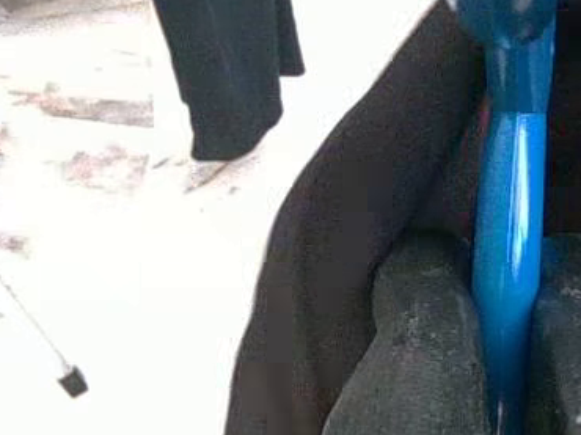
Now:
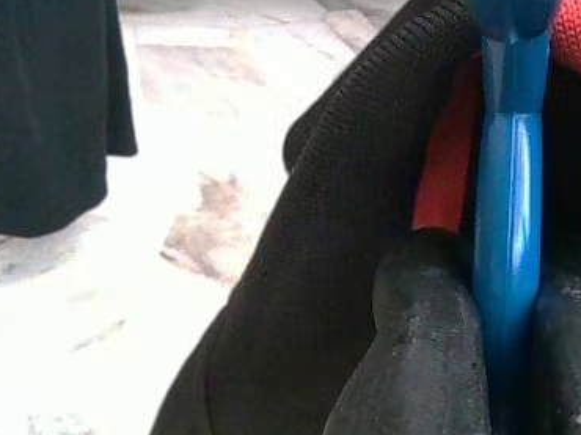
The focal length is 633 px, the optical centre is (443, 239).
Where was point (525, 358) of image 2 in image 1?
on the gripper
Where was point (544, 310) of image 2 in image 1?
on the gripper
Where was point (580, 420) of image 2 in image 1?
on the gripper
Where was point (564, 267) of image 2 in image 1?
on the gripper
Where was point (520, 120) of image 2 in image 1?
on the gripper
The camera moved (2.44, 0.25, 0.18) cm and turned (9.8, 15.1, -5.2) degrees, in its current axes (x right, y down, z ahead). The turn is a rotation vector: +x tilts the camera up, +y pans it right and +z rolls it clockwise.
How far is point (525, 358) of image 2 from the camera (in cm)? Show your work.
In image 1: it moves with the camera, so can't triangulate
Depth: about 7.8 cm
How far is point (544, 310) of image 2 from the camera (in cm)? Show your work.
In image 1: it moves with the camera, so can't triangulate
Depth: about 7.5 cm
